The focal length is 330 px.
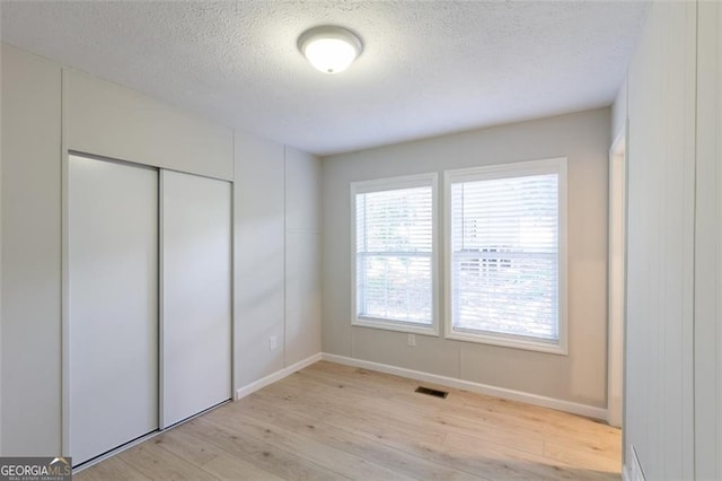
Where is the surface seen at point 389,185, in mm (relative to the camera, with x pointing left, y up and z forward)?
(-325, 617, 3732)

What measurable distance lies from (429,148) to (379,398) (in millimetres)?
2544

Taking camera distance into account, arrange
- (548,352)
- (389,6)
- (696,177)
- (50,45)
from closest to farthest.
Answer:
(696,177), (389,6), (50,45), (548,352)

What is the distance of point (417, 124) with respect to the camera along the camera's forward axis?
3.08 metres

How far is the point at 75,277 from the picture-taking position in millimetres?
2111

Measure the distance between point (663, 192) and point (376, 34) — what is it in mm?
1501

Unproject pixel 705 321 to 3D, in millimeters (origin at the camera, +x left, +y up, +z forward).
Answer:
(-988, -231, 948)

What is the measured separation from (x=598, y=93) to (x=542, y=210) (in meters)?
0.98

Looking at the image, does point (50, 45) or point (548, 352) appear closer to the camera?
point (50, 45)

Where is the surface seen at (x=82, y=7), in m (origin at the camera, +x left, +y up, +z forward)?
(1.29, 1.08, 1.54)

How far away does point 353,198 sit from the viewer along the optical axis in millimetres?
3977

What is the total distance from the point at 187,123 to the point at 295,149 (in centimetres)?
129

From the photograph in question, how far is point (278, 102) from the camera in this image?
258cm

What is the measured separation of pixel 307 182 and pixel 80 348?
2.62 metres

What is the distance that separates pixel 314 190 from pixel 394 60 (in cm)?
231

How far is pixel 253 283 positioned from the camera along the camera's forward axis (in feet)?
11.0

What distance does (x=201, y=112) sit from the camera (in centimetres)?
277

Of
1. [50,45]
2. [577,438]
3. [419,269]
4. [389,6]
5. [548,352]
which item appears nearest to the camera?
[389,6]

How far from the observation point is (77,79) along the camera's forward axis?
6.86 ft

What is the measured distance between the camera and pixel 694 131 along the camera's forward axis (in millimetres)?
1042

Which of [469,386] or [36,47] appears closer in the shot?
[36,47]

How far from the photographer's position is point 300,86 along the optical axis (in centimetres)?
231

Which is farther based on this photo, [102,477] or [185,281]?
[185,281]
